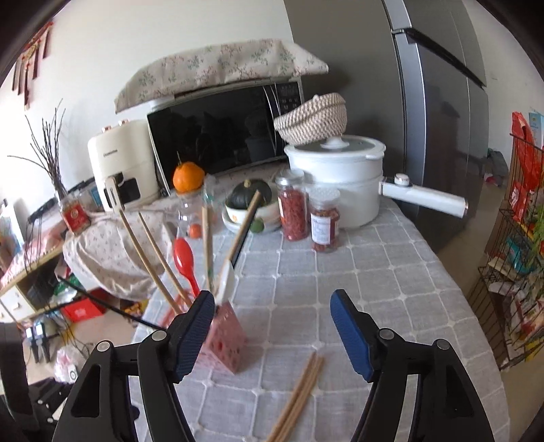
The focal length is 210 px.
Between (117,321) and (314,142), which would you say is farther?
(117,321)

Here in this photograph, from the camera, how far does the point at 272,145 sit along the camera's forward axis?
588 millimetres

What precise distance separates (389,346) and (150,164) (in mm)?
720

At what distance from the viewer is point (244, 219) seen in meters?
0.215

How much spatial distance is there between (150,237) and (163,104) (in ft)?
1.337

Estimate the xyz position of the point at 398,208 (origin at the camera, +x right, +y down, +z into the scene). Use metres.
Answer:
(0.342, -0.085, 0.498)

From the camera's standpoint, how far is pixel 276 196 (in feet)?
1.676

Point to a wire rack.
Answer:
(517,245)

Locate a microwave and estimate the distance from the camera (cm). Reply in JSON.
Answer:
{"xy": [221, 126], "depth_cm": 50.5}

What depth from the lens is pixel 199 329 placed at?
0.293 feet

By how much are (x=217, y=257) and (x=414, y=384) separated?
43.6 cm

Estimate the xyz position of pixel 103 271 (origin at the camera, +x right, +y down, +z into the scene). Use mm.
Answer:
(-588, 110, 543)

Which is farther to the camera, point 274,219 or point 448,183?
point 448,183

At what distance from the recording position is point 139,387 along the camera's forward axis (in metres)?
0.211

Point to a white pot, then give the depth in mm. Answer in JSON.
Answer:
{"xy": [340, 177], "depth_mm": 372}

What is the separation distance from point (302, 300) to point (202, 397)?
0.216 m

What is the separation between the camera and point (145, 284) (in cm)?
61.3

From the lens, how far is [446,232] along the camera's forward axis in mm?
663

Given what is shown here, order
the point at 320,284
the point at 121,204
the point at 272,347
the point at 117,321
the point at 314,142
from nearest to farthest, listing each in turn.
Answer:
the point at 272,347 → the point at 320,284 → the point at 314,142 → the point at 121,204 → the point at 117,321

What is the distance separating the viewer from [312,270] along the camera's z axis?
376 millimetres

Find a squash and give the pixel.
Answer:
(247, 199)
